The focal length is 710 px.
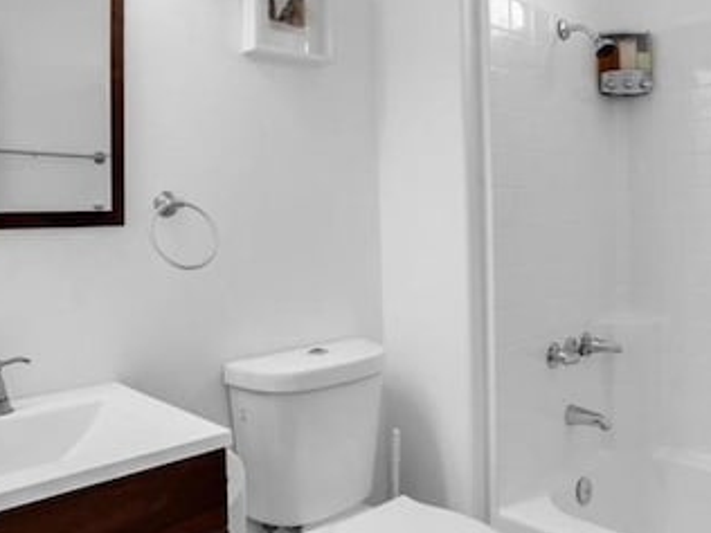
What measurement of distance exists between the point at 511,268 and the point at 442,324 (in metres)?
0.27

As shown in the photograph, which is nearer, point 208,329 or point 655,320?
point 208,329

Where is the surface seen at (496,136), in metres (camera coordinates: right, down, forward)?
(0.41, -0.38, 2.04)

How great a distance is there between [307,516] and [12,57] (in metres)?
1.27

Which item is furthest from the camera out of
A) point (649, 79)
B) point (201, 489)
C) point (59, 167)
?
point (649, 79)

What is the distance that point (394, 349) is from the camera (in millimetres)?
2279

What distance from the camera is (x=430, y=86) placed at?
6.82ft

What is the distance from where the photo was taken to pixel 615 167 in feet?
8.46

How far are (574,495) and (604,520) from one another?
0.16 metres

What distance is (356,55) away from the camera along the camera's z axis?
7.20 ft

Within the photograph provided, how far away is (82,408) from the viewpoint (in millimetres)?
1514

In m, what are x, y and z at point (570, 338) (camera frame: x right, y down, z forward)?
(0.72, 0.23, 2.35)

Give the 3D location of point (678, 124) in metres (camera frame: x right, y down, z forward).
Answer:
(1.17, -0.51, 2.48)

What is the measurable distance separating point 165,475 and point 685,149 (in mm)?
2072

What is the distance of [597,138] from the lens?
8.16 feet

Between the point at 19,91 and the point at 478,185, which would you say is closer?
the point at 19,91

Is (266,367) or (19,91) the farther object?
(266,367)

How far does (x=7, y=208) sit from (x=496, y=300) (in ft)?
4.16

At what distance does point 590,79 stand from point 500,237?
0.82 meters

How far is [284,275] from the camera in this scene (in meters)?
2.04

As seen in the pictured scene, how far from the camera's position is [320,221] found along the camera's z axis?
83.6 inches

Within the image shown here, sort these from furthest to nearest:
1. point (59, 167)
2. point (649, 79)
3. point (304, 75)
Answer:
point (649, 79) → point (304, 75) → point (59, 167)
